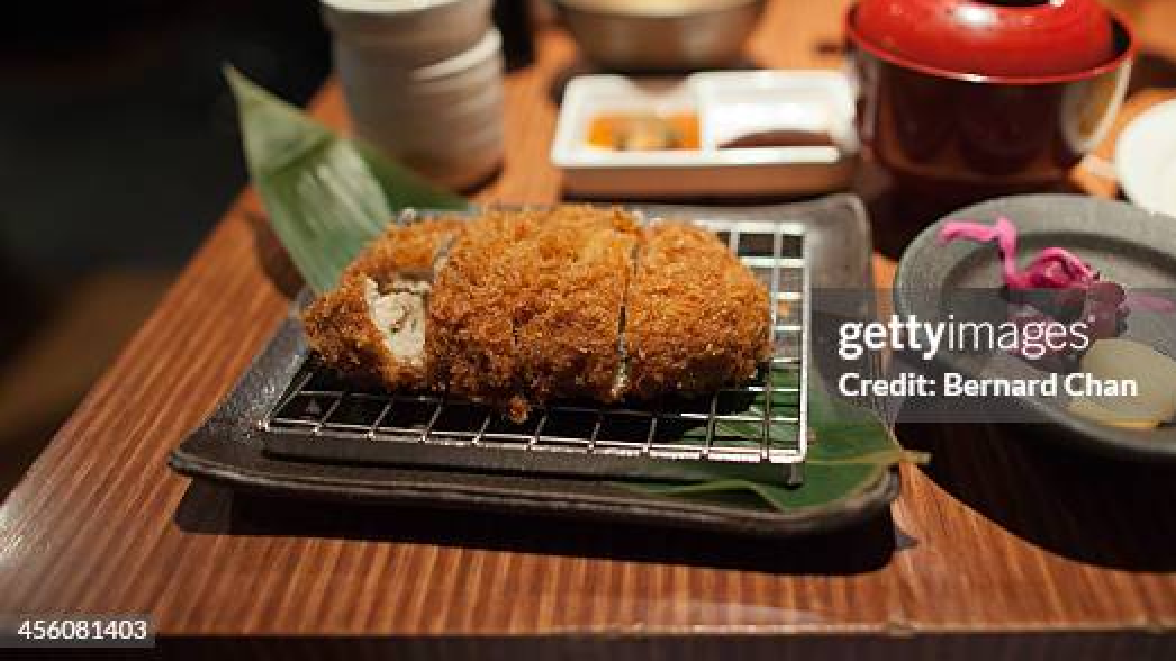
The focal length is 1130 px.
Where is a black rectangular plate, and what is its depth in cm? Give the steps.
Pixel: (520, 491)
Opposite edges: (176, 471), (871, 282)
Apparent size = √((871 − 176)² + (471 − 282)²) = 720 px
Real size ≈ 24.1 cm
Depth = focal length × real size ÷ apparent size = 1130 × 24.1 ÷ 720 = 37.8 cm
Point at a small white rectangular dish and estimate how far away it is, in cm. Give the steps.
Pixel: (725, 142)
Opposite edges: (554, 140), (853, 131)
Apparent size = √((853 − 554)² + (140 − 131)²) = 299 px
Real size ≈ 14.4 cm
Depth = focal length × real size ÷ apparent size = 1130 × 14.4 ÷ 299 = 54.4 cm
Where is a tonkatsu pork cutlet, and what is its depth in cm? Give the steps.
Pixel: (545, 309)
Opposite edges: (306, 313), (765, 309)
Apparent size = √((765 − 306)² + (313 − 309)²) = 459 px
Real size ≈ 16.6 cm
Depth = focal length × real size ÷ apparent size = 1130 × 16.6 ÷ 459 = 40.9 cm
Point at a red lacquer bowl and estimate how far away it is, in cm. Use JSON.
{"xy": [985, 64], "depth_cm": 45.1}
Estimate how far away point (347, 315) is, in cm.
41.1
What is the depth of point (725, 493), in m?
0.370
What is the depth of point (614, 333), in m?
0.403
